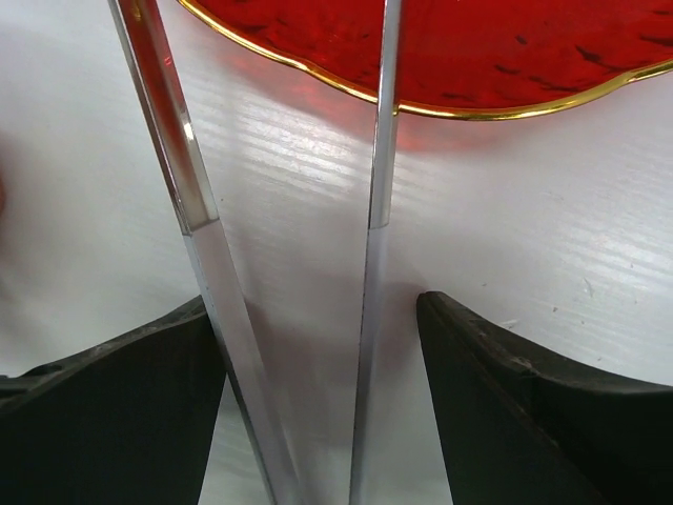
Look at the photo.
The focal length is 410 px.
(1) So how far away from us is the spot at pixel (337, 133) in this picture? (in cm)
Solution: It's roughly 14.7 cm from the lens.
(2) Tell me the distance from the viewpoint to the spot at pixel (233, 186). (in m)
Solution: The spot at pixel (233, 186) sits about 0.148 m away.
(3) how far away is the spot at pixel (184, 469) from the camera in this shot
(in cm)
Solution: Depth: 10.3 cm.
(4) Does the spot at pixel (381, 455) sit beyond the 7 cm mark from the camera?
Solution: Yes
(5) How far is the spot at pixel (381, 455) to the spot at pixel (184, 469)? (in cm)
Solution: I'd say 8.0 cm.
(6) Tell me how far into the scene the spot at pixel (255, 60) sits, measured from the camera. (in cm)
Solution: The camera is 14.4 cm from the spot at pixel (255, 60).
